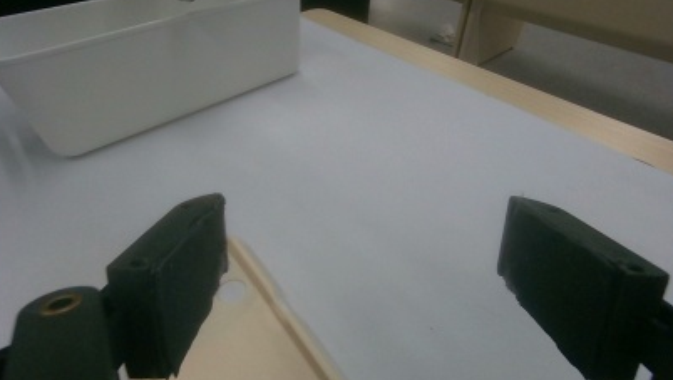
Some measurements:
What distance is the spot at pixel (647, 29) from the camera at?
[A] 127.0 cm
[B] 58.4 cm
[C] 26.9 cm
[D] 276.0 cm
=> A
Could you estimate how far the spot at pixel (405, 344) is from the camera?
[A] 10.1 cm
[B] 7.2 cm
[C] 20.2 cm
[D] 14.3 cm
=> C
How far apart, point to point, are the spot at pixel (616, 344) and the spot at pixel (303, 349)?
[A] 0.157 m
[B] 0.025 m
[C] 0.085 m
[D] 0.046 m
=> A
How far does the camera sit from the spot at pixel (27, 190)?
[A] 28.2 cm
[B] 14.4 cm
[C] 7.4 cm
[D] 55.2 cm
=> A
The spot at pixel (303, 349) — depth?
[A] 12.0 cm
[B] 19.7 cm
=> B
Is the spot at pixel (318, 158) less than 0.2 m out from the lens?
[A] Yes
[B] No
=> B
